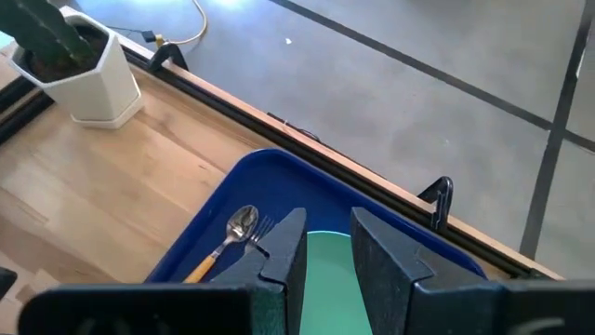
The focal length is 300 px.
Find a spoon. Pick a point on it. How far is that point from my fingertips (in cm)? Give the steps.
Where the fingertips would meet: at (332, 219), depth ~ 10.9 cm
Spoon: at (240, 223), depth ~ 47.5 cm
Ahead = object depth - fingertip depth = 47.5 - 10.9 = 36.6 cm
Right of the fingertips ~ -10.9 cm
Down from the fingertips ~ 6.9 cm
Total distance = sqrt(ahead**2 + right**2 + down**2) = sqrt(36.6**2 + (-10.9)**2 + 6.9**2) = 38.8 cm
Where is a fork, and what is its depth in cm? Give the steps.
Pixel: (267, 220)
Opposite edges: (244, 250), (271, 218)
Size in pixels = sqrt((271 - 244)**2 + (250 - 218)**2) = 42 px
Physical size ~ 6.5 cm
Depth = focal length * physical size / size in pixels = 300 * 6.5 / 42 = 46.4 cm
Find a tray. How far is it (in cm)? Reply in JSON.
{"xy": [273, 181], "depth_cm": 52.2}
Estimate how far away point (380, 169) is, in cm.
152.0
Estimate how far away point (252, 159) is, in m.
0.522
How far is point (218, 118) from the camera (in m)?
0.571
